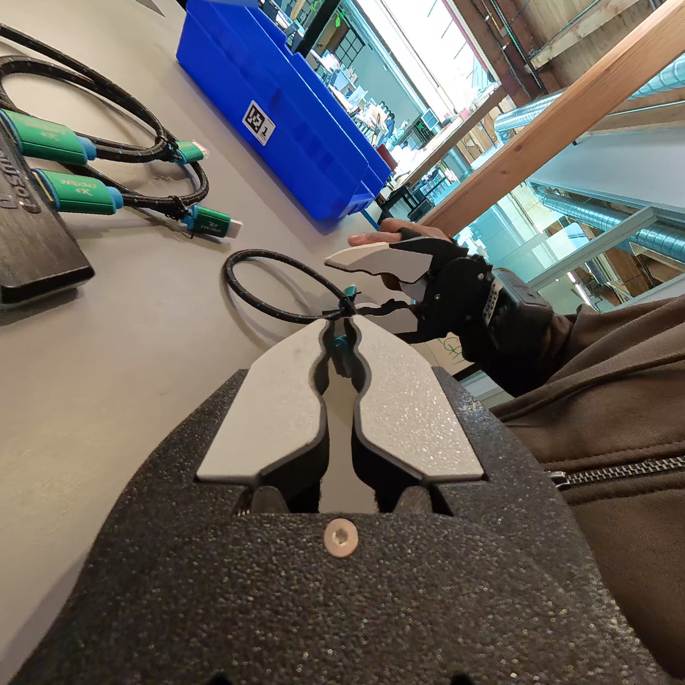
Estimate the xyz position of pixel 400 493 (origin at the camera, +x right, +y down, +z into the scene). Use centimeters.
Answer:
(1.4, 3.6, 6.9)

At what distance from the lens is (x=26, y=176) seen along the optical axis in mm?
120

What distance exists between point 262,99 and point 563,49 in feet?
16.981

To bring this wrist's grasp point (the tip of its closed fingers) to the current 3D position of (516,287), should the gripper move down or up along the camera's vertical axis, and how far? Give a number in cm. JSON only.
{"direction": "up", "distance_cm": 3.2}

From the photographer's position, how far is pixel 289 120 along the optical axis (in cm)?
35.7

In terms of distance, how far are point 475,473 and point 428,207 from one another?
4109 mm

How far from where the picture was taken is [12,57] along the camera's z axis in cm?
17.5

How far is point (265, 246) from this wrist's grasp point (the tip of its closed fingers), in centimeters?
17.7

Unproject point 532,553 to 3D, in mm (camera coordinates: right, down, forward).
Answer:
(34, 38, 51)

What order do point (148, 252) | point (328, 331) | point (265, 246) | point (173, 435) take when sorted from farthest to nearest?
1. point (265, 246)
2. point (148, 252)
3. point (328, 331)
4. point (173, 435)

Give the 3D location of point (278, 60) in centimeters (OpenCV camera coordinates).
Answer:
(-7.3, -32.2, 32.7)

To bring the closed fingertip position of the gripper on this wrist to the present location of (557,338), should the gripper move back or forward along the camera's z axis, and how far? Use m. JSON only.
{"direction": "forward", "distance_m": 0.211}

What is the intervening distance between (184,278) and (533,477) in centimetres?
20.5

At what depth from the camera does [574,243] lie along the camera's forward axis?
417.2 centimetres

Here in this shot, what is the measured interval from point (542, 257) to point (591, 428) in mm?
4848

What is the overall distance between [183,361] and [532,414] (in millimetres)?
296

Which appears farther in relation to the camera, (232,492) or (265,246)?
(265,246)

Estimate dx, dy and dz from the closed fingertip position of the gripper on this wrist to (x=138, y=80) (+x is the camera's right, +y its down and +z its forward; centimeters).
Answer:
(-19.7, -24.4, 13.5)

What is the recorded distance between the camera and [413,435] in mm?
72

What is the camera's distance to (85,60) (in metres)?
0.236

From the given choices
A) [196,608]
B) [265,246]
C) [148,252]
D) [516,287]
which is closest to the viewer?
[196,608]

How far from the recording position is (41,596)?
0.086 m

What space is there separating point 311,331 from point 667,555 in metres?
0.219

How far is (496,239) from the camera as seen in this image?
4.510 meters

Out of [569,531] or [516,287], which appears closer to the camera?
[569,531]

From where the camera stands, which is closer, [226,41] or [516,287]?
[516,287]

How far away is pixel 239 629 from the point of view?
0.132ft
